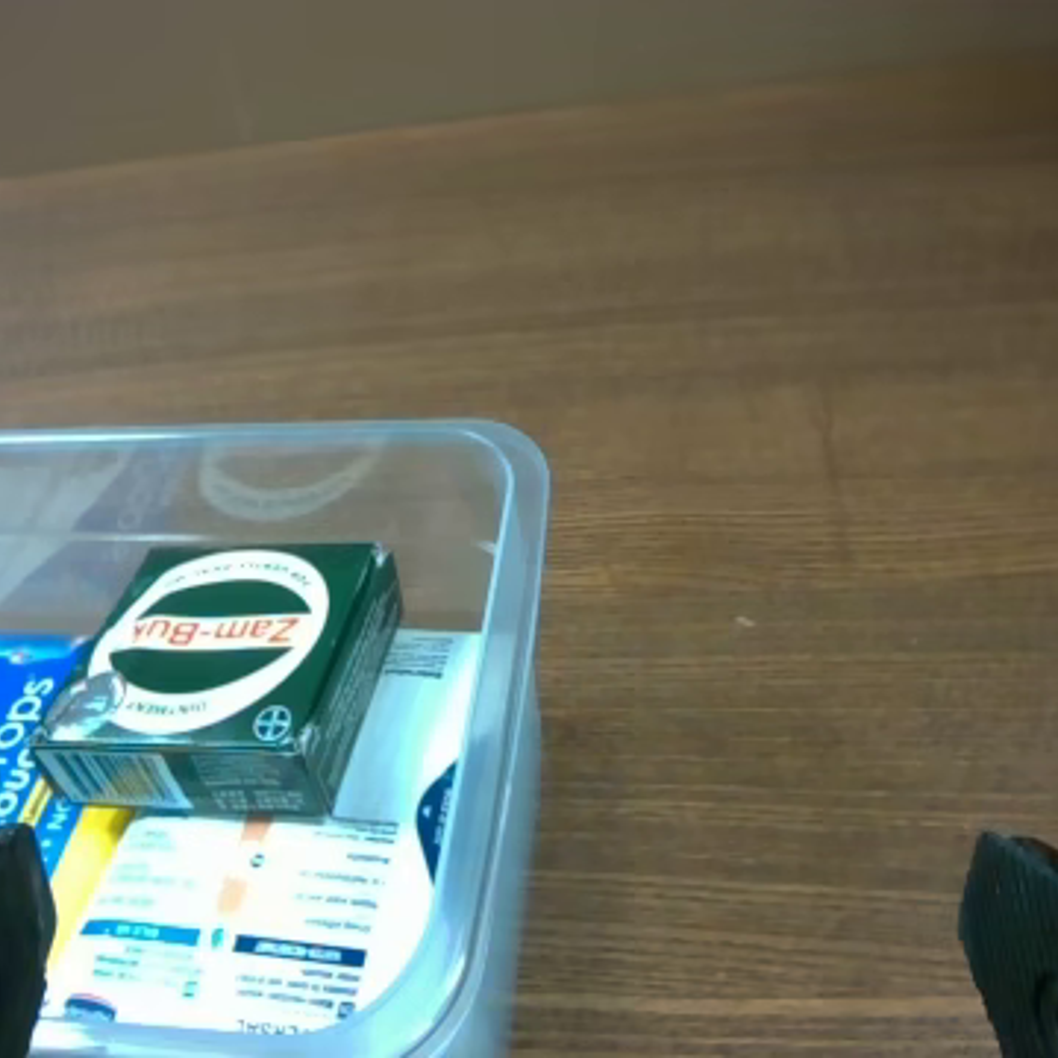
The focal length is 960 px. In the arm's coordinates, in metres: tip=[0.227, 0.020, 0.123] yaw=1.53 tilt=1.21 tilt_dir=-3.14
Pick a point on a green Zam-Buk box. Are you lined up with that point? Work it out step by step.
Green Zam-Buk box: pixel (204, 721)
Spot straight below the gripper: below the image
Offset right in the image ≈ -0.076 m
Offset up in the image ≈ 0.067 m
Image right, in the arm's axes = (cos(yaw), sin(yaw)) = (cos(1.53), sin(1.53)) = (0.041, 0.999)
Image up, in the arm's axes = (-sin(yaw), cos(yaw)) = (-0.999, 0.041)
Move = offset right × image right + offset up × image up = -0.076 × (0.041, 0.999) + 0.067 × (-0.999, 0.041) = (-0.070, -0.073) m
Target = tip + move = (0.227, 0.020) + (-0.070, -0.073) = (0.157, -0.053) m
Distance to move = √((-0.070)² + (-0.073)²) = 0.101 m
Lined up (within 0.02 m)? 0.101 ≥ 0.02, so no
